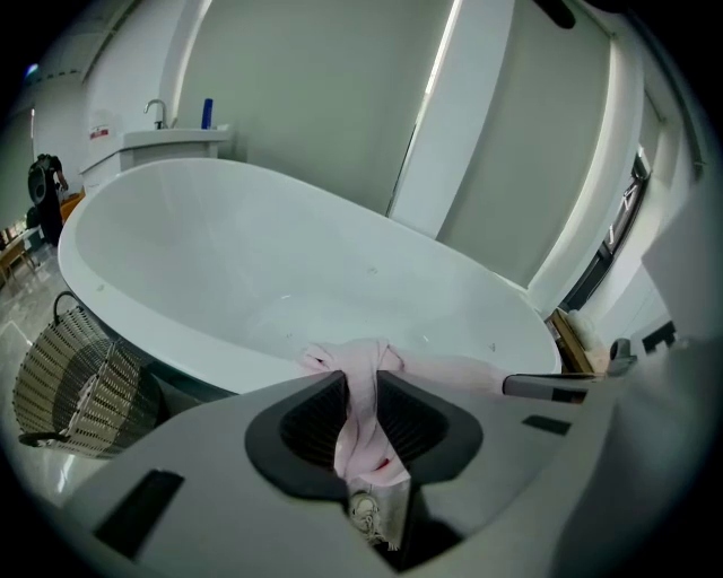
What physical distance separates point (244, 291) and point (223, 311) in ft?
0.360

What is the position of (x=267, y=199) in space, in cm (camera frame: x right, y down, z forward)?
(-35.2, -33.9, 55.6)

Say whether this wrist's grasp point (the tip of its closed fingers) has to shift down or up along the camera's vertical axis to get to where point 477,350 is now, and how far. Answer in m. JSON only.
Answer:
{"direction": "down", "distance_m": 0.192}

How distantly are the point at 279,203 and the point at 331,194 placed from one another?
0.659 ft

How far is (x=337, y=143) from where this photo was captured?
2.040ft

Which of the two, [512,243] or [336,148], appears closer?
[336,148]

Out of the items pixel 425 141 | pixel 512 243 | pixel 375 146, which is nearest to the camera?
pixel 425 141

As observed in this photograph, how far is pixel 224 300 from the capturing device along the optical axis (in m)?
0.538

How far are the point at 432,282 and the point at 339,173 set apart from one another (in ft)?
2.135

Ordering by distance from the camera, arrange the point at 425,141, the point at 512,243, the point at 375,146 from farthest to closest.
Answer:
the point at 512,243 → the point at 375,146 → the point at 425,141

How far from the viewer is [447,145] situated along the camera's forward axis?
0.463 meters

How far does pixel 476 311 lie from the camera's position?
26.54 inches

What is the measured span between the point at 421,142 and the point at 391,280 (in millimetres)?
546

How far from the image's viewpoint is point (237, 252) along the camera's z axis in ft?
1.831

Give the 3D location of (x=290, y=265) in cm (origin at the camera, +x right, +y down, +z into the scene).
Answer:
(-28.1, -9.3, 66.0)

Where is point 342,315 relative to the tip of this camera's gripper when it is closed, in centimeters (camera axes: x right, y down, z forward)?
(-8.4, 6.5, 62.8)

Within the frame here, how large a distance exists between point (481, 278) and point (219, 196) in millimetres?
1108

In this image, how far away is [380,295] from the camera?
742 mm

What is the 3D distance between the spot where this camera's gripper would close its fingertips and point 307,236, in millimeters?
617

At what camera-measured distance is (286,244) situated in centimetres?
62.4

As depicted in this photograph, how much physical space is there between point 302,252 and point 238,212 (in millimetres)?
287

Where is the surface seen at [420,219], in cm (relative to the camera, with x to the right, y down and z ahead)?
(24.1, -27.6, 63.1)

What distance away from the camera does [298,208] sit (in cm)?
59.3

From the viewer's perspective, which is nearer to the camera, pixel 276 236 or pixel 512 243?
pixel 276 236

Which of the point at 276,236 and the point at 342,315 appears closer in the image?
the point at 276,236

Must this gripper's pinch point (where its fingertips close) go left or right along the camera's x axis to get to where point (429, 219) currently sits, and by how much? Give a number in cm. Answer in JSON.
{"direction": "right", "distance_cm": 26.9}

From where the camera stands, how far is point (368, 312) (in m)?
0.771
